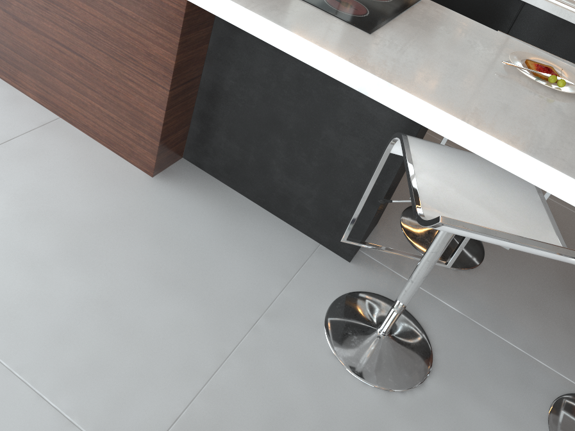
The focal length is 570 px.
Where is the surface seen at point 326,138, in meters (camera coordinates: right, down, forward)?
(0.12, -0.25, 1.80)

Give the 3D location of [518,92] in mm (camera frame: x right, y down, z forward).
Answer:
(650, -347, 1580)

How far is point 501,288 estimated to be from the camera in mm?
2147

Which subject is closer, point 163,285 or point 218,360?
point 218,360

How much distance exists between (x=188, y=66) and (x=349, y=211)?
2.34 ft

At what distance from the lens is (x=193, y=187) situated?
205 cm

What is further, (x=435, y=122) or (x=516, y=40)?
(x=516, y=40)

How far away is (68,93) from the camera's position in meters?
2.02

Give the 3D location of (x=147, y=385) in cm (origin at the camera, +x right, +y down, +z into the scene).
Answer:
(-35, 43, 147)

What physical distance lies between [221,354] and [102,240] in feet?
1.70

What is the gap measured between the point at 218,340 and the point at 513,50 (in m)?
1.30

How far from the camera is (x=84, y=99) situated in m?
2.00

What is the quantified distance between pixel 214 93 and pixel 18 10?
769mm

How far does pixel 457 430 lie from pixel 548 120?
0.89 metres

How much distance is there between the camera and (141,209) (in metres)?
1.89

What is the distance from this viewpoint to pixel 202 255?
1.83 m

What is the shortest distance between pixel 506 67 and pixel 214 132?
0.99 m

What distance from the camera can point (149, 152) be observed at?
6.46 ft

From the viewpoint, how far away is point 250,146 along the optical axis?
1964 mm

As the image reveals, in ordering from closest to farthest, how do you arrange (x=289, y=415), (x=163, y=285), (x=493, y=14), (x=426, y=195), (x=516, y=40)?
(x=426, y=195)
(x=289, y=415)
(x=163, y=285)
(x=516, y=40)
(x=493, y=14)

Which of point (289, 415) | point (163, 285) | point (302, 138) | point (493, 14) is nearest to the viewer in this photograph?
point (289, 415)

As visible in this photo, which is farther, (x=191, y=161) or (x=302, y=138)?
(x=191, y=161)

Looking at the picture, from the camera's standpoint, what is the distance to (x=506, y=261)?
2.27m
